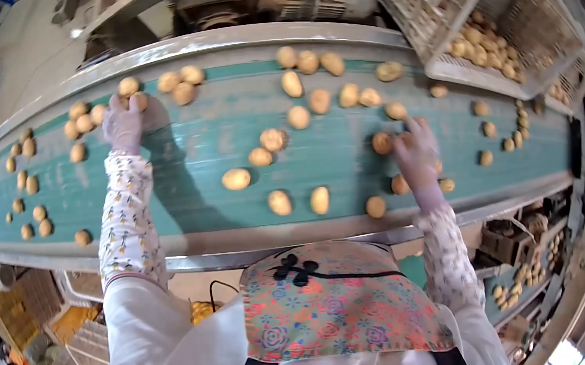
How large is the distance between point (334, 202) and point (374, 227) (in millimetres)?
117

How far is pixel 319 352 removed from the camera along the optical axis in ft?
0.576

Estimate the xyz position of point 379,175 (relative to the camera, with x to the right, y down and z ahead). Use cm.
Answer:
(20.1, -1.8, 53.2)

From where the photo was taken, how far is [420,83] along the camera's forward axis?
0.513 m

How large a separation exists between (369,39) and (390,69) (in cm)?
8.4

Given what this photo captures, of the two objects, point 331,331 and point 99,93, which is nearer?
point 331,331

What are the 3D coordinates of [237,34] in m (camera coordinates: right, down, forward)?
(-0.103, -0.287, 0.391)

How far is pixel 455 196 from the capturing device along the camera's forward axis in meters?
0.580

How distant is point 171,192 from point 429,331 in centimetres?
51.7

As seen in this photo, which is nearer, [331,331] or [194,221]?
[331,331]

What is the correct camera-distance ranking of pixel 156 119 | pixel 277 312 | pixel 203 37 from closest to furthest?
pixel 277 312 < pixel 203 37 < pixel 156 119

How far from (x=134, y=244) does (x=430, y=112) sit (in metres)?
0.691

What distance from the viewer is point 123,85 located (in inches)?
15.12

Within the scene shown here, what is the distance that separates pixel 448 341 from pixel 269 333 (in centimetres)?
19.2

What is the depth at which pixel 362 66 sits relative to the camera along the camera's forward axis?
47.7 cm

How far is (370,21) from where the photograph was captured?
50.9cm

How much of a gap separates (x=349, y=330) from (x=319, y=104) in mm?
396

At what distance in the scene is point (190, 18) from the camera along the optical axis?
14.93 inches

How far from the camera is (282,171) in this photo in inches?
19.70

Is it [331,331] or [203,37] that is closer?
[331,331]

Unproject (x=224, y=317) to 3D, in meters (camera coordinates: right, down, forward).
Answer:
(-0.072, 0.145, 0.221)

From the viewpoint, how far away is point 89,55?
2.166 ft

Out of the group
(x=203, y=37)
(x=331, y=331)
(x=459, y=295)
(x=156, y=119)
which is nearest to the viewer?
(x=331, y=331)
